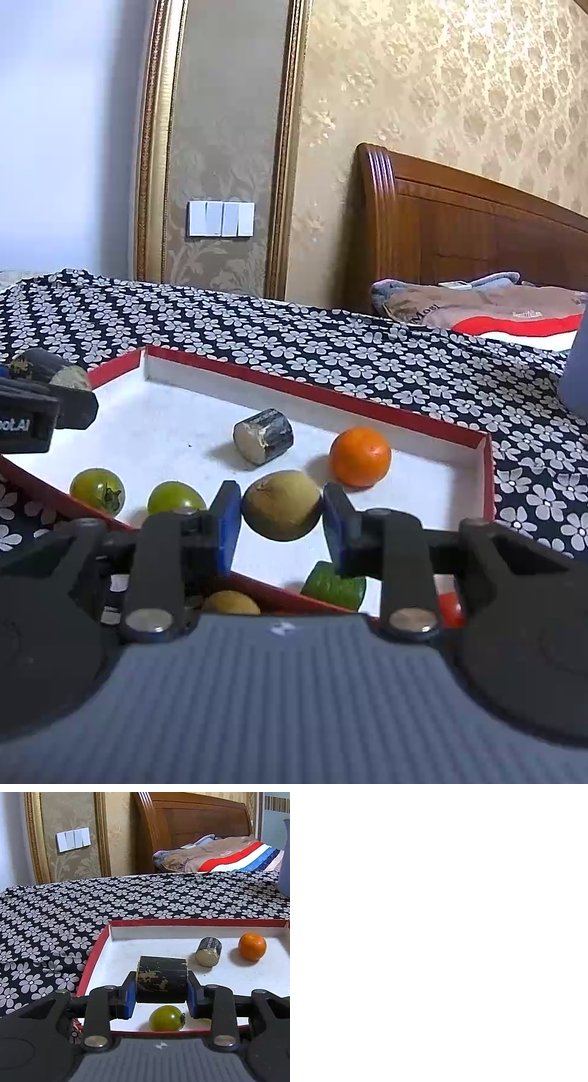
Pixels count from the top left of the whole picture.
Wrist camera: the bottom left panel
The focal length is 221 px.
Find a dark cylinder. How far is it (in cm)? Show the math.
Position in the image: (162, 982)
Edge pixels: (161, 1003), (162, 957)
Size in the image = √((162 − 161)² + (1003 − 957)²) = 46 px
Real size ≈ 3.0 cm
Distance from the camera = focal length × real size / size in the image = 221 × 3.0 / 46 = 14.4 cm
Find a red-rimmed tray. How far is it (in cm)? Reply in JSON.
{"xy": [279, 958], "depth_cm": 31.3}
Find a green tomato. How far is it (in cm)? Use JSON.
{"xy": [166, 1018], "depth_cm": 20.1}
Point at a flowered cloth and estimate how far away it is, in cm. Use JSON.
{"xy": [45, 934], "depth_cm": 38.5}
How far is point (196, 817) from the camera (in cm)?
153.8
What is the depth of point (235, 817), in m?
2.052
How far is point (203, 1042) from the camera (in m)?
0.060
